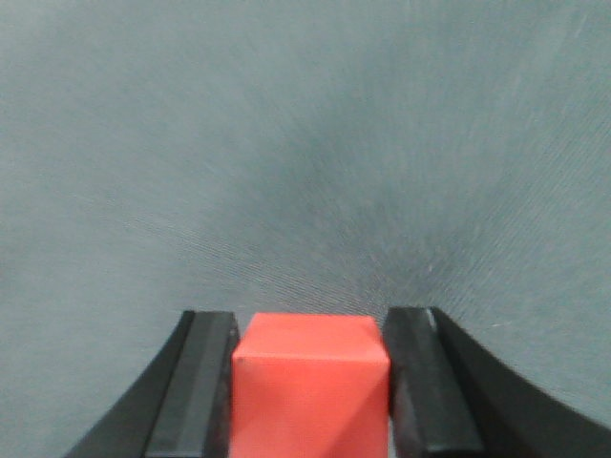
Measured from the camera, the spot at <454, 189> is 247mm away.
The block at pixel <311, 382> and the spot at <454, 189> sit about 172mm from each other.
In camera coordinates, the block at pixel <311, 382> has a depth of 102mm.
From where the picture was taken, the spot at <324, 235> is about 248mm away.
